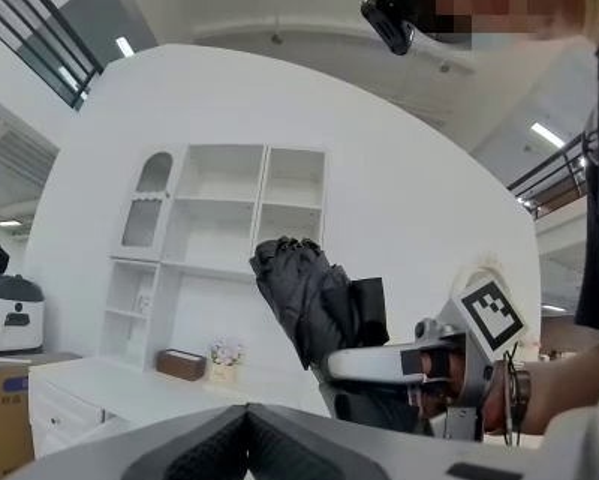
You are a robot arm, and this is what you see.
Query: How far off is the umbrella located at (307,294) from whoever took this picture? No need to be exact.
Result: 20 cm
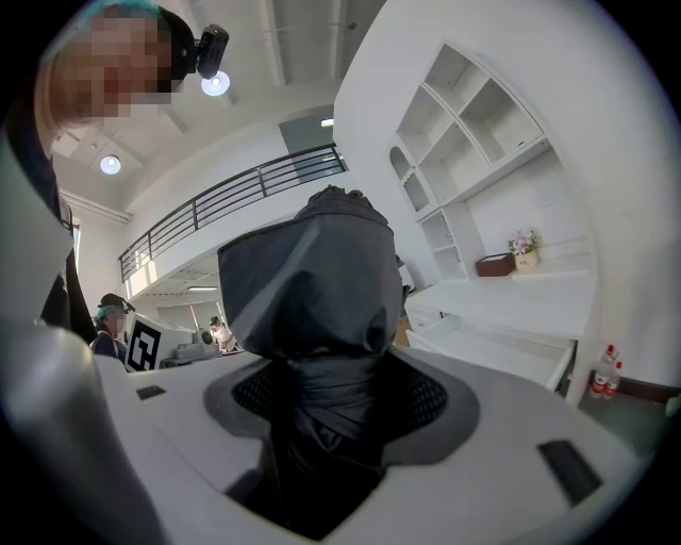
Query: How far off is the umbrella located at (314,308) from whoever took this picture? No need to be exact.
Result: 8 cm
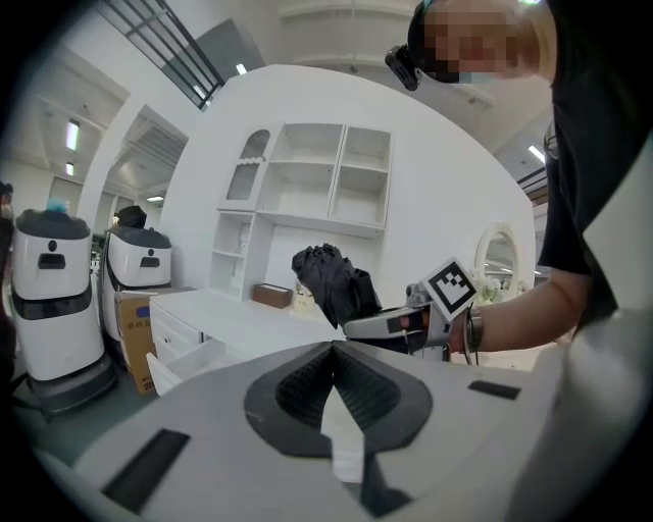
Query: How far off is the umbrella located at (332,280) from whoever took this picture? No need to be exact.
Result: 22 cm
